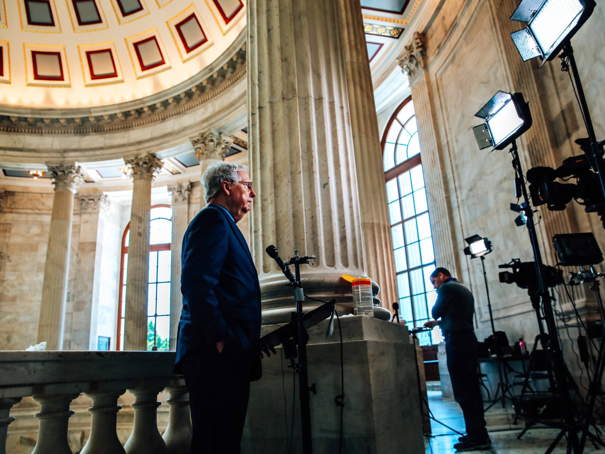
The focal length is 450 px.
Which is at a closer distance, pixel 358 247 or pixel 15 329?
pixel 358 247

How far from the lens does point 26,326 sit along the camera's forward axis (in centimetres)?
1690

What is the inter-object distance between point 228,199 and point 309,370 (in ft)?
3.56

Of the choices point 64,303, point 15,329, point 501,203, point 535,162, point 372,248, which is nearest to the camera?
point 372,248

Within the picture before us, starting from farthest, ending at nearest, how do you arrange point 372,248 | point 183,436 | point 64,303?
point 64,303
point 372,248
point 183,436

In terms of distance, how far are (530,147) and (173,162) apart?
42.8ft

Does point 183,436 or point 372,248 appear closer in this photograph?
point 183,436

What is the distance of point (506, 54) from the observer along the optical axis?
8003 mm

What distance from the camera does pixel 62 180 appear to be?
594 inches

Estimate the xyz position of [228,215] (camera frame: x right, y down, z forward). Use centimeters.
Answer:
(-40, -6, 241)

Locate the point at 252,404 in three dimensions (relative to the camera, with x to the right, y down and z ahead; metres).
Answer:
(-0.30, 1.07, 2.71)

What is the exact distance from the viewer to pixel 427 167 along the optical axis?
11.2 metres

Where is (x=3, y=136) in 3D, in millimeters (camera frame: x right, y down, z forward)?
(-10075, -3037, 15349)

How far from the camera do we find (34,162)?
15.4 meters

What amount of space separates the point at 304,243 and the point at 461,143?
8116mm

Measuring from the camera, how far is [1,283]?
56.5 ft

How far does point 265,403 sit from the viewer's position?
268cm

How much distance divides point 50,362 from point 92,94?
55.7 ft

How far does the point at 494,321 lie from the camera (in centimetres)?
892

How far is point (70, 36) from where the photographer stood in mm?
16237

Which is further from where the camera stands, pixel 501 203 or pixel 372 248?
pixel 501 203

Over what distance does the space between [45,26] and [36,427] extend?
14027 millimetres

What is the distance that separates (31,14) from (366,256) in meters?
16.3
